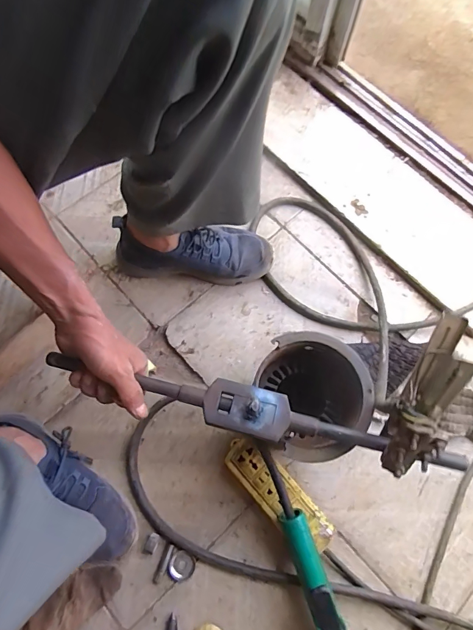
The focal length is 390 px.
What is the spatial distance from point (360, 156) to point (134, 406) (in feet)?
2.047

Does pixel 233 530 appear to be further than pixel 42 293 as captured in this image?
Yes

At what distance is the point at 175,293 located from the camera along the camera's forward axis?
0.678 metres

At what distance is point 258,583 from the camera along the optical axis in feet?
1.791

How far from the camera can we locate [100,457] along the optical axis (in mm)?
596

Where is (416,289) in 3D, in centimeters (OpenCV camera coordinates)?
(31.7, -4.5, 69.1)

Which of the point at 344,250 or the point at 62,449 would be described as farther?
the point at 344,250

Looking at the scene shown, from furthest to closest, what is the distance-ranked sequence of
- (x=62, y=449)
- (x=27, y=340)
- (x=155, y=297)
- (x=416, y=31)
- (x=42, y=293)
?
(x=416, y=31) → (x=155, y=297) → (x=27, y=340) → (x=62, y=449) → (x=42, y=293)

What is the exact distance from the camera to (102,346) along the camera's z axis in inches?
15.90

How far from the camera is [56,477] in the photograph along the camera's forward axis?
506 mm

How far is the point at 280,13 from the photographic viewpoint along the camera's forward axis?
0.276 m

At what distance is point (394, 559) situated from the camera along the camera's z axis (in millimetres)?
561

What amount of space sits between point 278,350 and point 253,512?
10.60 inches

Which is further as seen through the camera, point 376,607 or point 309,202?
point 309,202

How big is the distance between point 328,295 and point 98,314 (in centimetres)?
40.7

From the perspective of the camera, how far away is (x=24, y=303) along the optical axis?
2.185ft

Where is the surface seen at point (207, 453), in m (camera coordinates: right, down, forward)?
(-0.044, 0.212, 0.600)

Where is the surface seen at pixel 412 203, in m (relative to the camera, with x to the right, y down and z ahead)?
(0.329, -0.208, 0.731)

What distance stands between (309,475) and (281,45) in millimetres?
536

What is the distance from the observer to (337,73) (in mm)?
781

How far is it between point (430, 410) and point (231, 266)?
0.379 meters

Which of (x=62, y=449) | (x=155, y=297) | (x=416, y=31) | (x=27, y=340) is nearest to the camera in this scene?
(x=62, y=449)

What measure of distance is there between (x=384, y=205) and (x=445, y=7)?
0.415 meters
